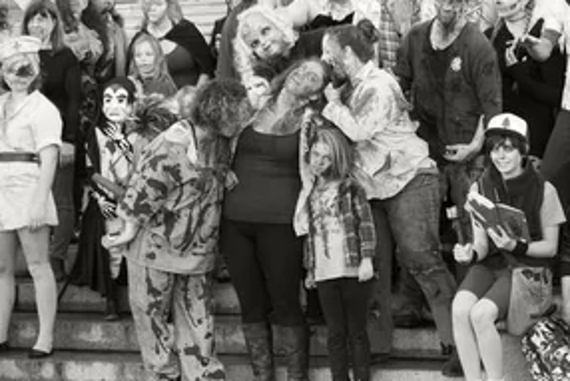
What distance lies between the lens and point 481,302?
8.12 meters

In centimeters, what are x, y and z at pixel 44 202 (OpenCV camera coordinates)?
(-149, 7, 954)

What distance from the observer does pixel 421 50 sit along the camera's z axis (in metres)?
9.20

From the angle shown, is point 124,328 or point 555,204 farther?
point 124,328

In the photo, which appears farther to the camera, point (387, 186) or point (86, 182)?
point (86, 182)

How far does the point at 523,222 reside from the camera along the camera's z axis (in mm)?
8058

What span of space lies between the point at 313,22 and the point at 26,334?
9.08 feet

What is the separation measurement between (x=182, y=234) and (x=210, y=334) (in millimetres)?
605

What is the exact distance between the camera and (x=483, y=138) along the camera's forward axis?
29.0 feet

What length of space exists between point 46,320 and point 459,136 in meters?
2.83

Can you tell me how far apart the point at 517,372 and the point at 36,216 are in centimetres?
313

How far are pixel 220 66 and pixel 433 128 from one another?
1.62 metres

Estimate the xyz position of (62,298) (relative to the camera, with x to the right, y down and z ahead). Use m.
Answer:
(-1.49, 0.72, 10.33)

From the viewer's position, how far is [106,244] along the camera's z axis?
8.90 m

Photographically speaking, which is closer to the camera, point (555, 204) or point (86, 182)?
point (555, 204)

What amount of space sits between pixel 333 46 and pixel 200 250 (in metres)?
1.41

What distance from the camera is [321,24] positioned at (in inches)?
393

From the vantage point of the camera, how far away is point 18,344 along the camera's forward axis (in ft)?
33.0

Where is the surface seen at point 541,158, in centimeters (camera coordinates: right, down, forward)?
(159, -20, 946)

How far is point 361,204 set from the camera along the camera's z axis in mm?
8593

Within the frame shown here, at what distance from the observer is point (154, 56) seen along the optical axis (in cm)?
1003
